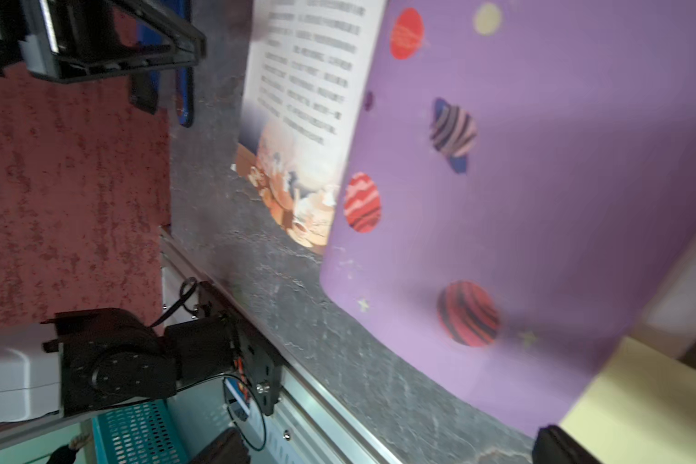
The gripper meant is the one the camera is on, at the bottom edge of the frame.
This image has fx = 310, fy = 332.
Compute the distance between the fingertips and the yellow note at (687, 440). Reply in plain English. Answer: The distance from the fingertips to the yellow note at (687, 440) is 11.4 centimeters.
